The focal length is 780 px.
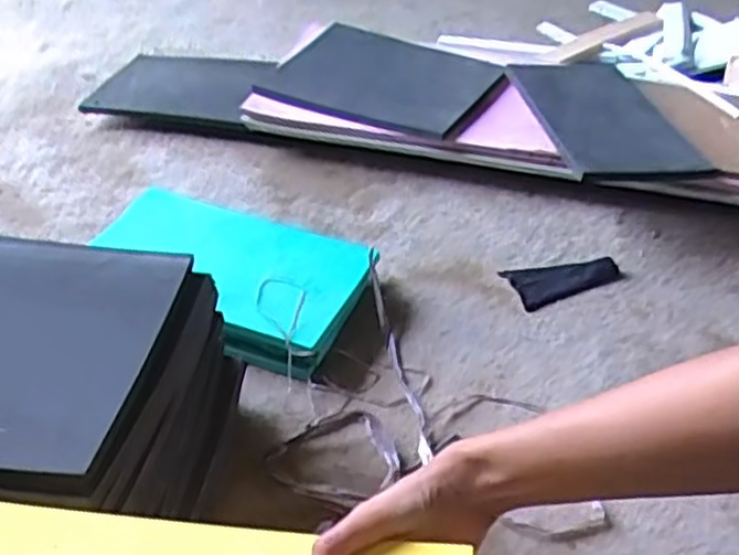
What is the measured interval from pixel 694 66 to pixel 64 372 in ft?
3.387

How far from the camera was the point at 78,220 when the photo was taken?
0.939 meters

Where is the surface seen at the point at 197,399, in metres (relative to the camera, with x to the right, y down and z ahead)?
(-0.136, 0.097, 0.614)

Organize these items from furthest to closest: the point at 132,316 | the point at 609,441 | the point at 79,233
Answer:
1. the point at 79,233
2. the point at 132,316
3. the point at 609,441

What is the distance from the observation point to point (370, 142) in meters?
0.981

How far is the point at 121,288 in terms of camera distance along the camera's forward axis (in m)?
0.597

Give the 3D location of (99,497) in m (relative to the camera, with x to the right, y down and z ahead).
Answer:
(-0.161, 0.131, 0.463)

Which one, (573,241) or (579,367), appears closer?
(579,367)

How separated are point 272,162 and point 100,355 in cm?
52.2

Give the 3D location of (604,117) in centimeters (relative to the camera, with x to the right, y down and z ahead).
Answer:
(28.8, -19.6, 95.0)

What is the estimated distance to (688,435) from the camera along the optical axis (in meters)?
0.350

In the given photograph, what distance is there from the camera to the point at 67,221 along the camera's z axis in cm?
94.2

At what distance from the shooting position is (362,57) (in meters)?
1.070

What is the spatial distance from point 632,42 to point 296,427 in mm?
872

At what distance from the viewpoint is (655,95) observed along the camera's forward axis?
103.2 cm

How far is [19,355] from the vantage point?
55.2 centimetres

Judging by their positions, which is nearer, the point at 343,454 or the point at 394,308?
the point at 343,454

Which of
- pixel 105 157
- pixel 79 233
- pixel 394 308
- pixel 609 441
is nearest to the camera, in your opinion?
pixel 609 441

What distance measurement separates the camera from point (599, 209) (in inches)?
37.14

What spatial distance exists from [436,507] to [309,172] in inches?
26.52

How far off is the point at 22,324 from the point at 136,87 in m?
0.639

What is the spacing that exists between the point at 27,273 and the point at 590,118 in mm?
665

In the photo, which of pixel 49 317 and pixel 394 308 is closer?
pixel 49 317
